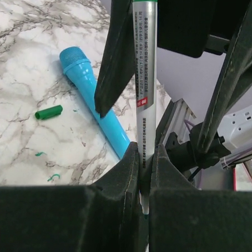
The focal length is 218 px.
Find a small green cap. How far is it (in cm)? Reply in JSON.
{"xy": [48, 113], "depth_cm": 31.1}
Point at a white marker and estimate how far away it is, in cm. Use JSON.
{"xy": [144, 69], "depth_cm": 9.8}
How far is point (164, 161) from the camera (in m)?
0.106
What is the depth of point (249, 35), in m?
0.099
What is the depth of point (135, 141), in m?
0.464
